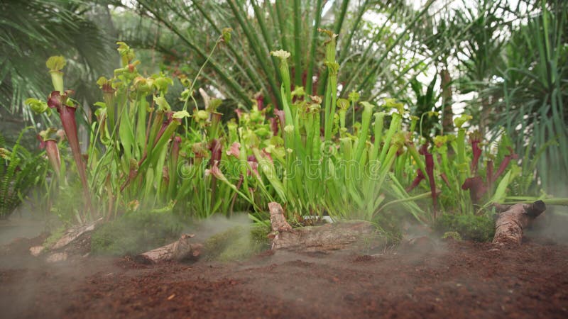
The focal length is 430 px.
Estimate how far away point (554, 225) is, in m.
1.494
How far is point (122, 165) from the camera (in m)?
1.372
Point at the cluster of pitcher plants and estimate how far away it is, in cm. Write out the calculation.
Location: (261, 154)
Endpoints: (41, 140), (531, 175)
Size in the image = sqrt((531 - 41)^2 + (175 - 140)^2) = 491 px
True size: about 164.4 cm
Depth = focal length * true size / size in the image = 430 * 164.4 / 491 = 144.0 cm
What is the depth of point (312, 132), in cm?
135.0
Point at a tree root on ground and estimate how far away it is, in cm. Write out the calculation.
Location: (319, 234)
Endpoints: (272, 230), (385, 240)
Size in the image = sqrt((385 - 272)^2 + (240 - 230)^2) = 113 px
True size: about 32.1 cm
Depth = focal length * true size / size in the image = 430 * 32.1 / 113 = 122.2 cm
